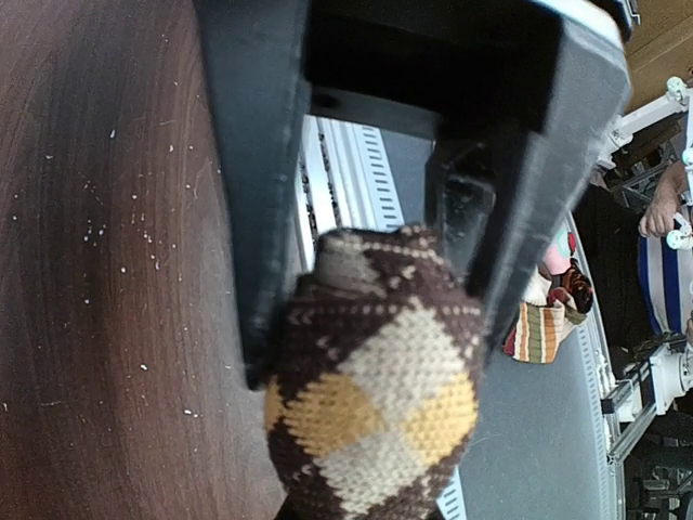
Camera-to-surface at (74, 179) range in millimetres? Tell me briefly.

The depth of the surface at (74, 179) is 259 millimeters.

Tell me the distance between the surface at (48, 224) and the surface at (74, 179). Measure in millimetres. Answer in a sentence.

The estimated distance from the surface at (74, 179) to the surface at (48, 224) is 49 millimeters.

Next, the distance between the surface at (203, 98) and the surface at (492, 226). Measure in millimetres. Answer in a sentence.

The surface at (492, 226) lies at a distance from the surface at (203, 98) of about 389 millimeters.

How far from the camera would you say the surface at (650, 114) is in millimetres? Answer in a sentence.

Looking through the camera, the surface at (650, 114) is about 722 millimeters away.

Say whether the surface at (203, 98) sits closer to the lens than the surface at (48, 224) does. Reply YES or NO.

NO.

Does the camera see the surface at (492, 226) at a greater distance than the surface at (167, 388)? Reply YES or NO.

NO.

Find the distance between the surface at (114, 202) and the camera. Measure in millimetres. Answer in a sentence.

From where the picture was taken, the surface at (114, 202) is about 274 millimeters away.

